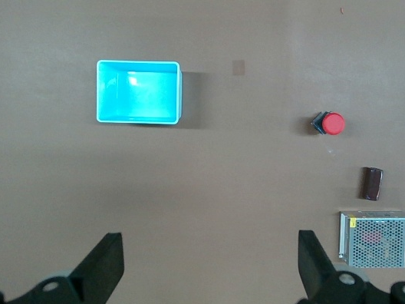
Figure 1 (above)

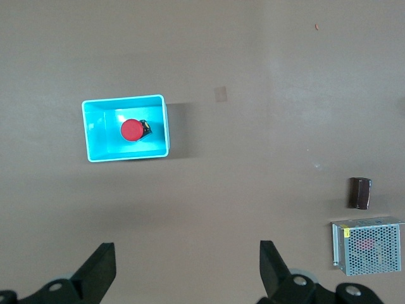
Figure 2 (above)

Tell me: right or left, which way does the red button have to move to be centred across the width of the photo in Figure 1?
left
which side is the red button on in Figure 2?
left
